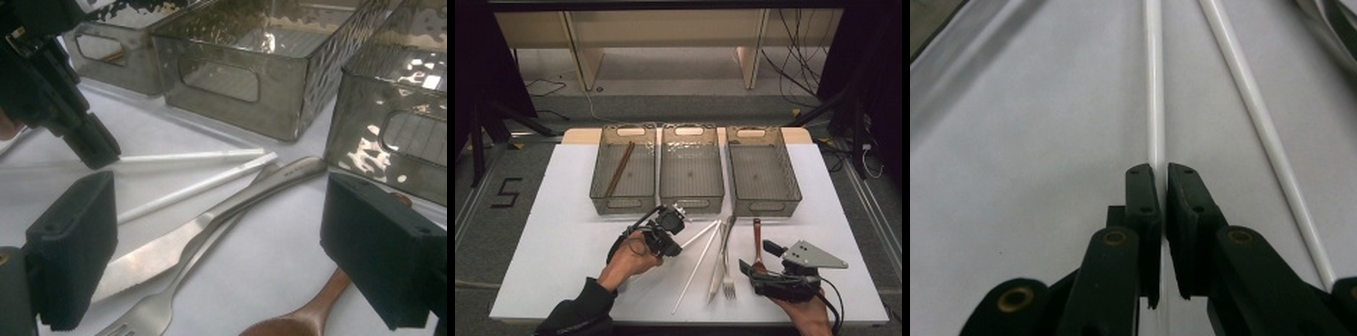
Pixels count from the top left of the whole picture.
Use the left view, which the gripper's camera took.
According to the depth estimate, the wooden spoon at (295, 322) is 158 millimetres from the camera.
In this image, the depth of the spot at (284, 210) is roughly 225 millimetres.
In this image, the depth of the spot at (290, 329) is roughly 156 millimetres.
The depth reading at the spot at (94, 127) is 227 millimetres.
